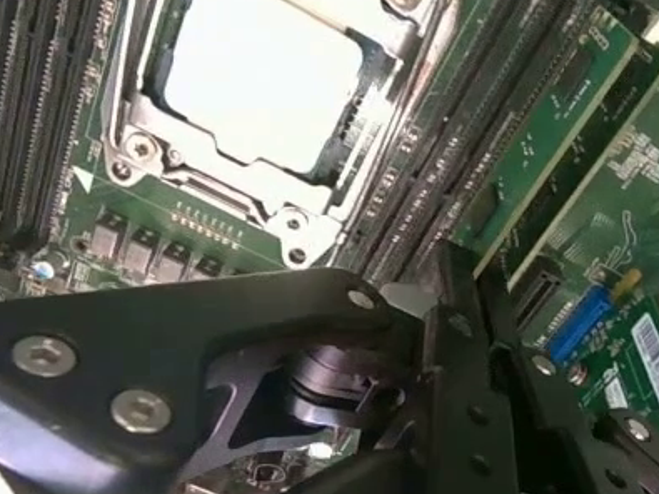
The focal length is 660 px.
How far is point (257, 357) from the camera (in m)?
0.10
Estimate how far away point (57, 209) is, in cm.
20.0
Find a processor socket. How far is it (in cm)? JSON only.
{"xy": [281, 47], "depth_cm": 16.3}
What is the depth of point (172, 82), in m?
0.17
